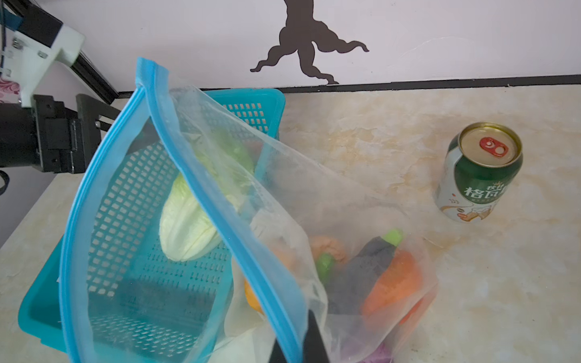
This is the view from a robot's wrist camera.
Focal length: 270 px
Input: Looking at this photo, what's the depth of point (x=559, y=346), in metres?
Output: The camera is 0.259 metres from point (x=559, y=346).
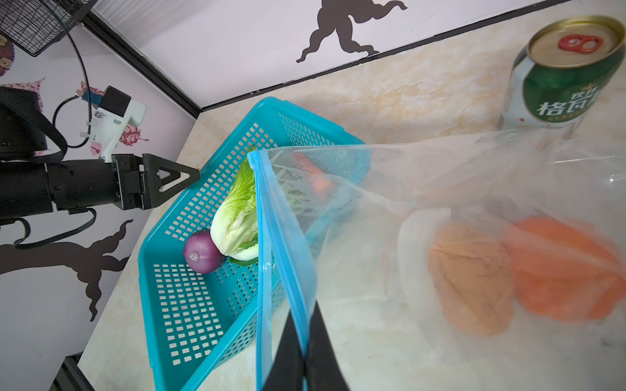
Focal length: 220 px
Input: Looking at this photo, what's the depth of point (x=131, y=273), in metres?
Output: The camera is 0.551 metres from point (x=131, y=273).
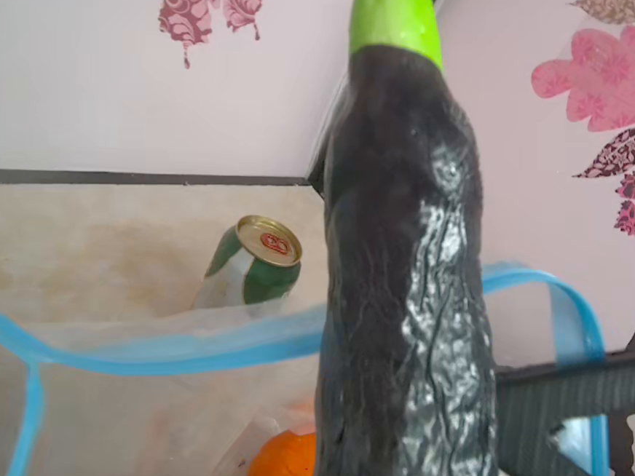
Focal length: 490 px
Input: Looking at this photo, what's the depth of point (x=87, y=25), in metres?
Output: The camera is 0.491 metres from point (x=87, y=25).
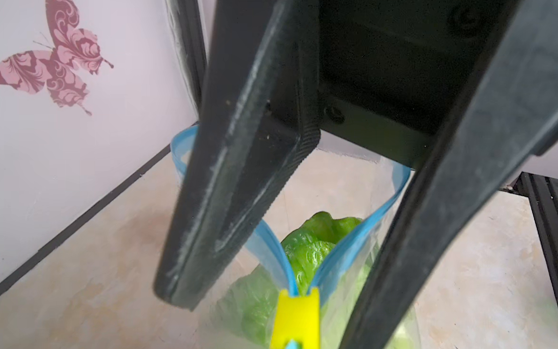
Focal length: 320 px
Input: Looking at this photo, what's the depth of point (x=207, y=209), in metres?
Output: The camera is 0.066 metres from point (x=207, y=209).
